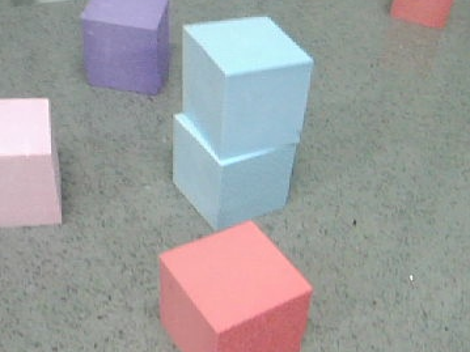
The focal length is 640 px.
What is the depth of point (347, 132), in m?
0.552
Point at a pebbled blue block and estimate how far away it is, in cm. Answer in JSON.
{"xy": [246, 73], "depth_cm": 36.9}
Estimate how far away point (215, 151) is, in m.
0.408
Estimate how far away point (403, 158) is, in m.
0.538
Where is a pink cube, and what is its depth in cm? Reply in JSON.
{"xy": [235, 300], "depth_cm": 32.7}
